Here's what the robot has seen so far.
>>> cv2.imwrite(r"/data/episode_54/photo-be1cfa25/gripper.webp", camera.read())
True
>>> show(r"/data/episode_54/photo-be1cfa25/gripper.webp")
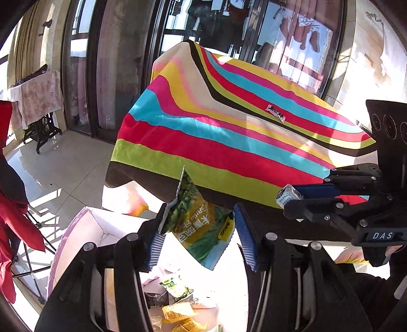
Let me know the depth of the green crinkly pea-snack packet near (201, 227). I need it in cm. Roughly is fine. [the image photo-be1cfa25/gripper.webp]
10

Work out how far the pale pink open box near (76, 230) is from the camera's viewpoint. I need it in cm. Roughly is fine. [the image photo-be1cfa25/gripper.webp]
21

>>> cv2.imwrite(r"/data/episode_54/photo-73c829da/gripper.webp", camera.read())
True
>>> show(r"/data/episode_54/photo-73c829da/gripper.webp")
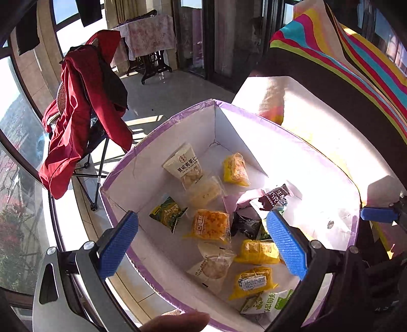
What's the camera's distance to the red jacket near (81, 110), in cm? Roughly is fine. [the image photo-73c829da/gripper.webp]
42

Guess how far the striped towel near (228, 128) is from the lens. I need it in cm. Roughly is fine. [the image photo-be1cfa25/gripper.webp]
33

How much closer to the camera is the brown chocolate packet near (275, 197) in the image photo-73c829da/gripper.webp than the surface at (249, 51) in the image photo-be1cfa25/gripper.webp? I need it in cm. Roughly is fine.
39

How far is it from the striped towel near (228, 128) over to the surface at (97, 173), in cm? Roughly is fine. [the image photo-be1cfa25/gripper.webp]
111

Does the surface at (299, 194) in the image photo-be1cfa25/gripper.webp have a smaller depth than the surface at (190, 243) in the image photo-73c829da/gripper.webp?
Yep

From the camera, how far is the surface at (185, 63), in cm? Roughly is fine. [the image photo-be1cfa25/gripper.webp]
32

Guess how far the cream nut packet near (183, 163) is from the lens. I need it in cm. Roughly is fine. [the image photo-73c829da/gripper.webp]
29

